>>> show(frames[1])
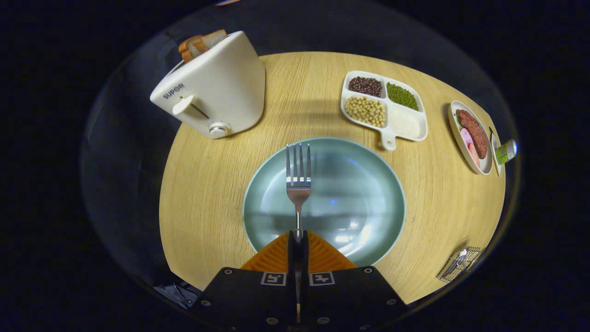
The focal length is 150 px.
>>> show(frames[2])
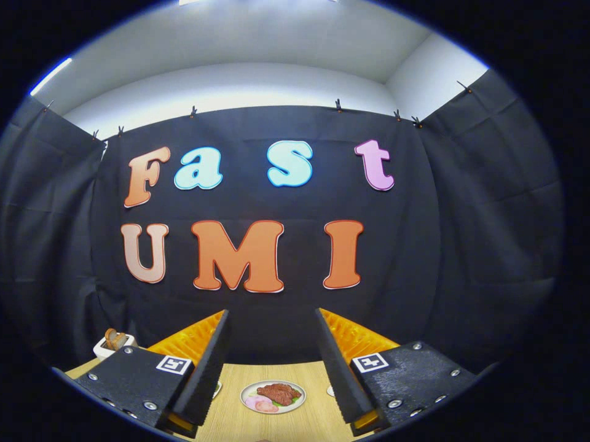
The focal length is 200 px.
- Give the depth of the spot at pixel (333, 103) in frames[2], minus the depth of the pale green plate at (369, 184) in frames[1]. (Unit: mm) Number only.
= 832
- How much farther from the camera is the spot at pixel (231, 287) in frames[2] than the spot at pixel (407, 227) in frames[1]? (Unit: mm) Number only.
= 546
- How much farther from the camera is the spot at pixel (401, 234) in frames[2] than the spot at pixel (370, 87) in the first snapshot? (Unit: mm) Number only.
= 570
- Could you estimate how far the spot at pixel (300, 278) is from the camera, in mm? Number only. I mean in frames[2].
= 735
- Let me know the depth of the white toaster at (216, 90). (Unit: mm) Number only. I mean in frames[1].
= 128
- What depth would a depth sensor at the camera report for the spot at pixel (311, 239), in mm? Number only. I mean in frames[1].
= 120
